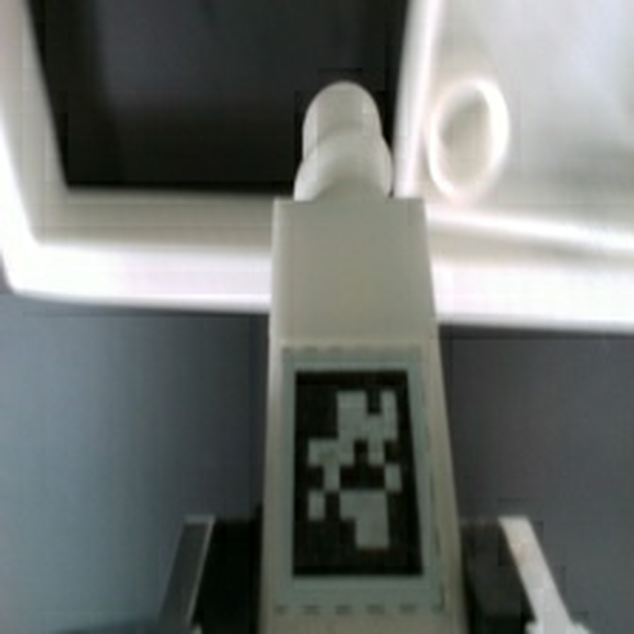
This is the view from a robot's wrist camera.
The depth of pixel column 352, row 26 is 205 mm.
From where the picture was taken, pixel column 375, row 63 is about 210 mm away.
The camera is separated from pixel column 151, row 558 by 380 mm.
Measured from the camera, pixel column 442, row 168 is 207 mm away.
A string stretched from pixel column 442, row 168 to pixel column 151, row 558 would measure 306 mm.
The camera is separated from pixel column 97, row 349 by 293 mm.
